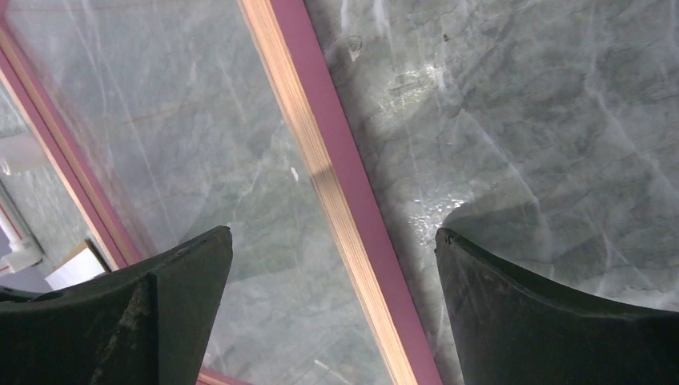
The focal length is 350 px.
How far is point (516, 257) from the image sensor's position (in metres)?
0.137

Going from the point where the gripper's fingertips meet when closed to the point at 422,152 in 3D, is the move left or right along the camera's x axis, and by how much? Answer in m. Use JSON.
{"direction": "right", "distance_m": 0.037}

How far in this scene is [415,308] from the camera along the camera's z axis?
178mm

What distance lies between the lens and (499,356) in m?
0.087

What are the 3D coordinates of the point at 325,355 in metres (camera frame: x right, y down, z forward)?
(-0.014, 0.116, 0.244)

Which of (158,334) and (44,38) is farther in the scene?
(44,38)

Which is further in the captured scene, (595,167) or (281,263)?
(281,263)

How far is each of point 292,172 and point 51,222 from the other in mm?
523

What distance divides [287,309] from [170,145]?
0.141 meters

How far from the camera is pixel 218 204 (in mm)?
238

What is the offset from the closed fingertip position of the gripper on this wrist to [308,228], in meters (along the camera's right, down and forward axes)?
(-0.015, 0.003, 0.049)

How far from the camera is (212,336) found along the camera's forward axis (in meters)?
0.345

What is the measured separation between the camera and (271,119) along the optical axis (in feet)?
0.587

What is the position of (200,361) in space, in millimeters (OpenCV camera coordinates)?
(-50, 58, 118)

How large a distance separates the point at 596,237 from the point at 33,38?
41.8 cm

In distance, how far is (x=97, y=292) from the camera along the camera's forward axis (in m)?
0.077

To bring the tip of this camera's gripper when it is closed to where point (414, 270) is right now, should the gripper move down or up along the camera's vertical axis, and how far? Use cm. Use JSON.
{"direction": "down", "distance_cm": 2.0}

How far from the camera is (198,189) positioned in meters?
0.246

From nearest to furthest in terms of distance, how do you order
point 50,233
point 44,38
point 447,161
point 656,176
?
point 656,176, point 447,161, point 44,38, point 50,233

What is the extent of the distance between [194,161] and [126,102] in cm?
7.5

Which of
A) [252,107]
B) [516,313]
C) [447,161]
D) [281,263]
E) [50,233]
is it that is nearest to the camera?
[516,313]

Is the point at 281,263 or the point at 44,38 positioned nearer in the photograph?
the point at 281,263

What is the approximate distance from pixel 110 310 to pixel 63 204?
1.583 feet

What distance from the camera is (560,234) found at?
12.4 cm

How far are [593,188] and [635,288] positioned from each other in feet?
0.128

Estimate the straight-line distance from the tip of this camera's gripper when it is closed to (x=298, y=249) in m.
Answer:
0.068

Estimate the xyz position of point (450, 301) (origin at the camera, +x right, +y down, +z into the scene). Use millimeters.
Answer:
(38, 41, 127)
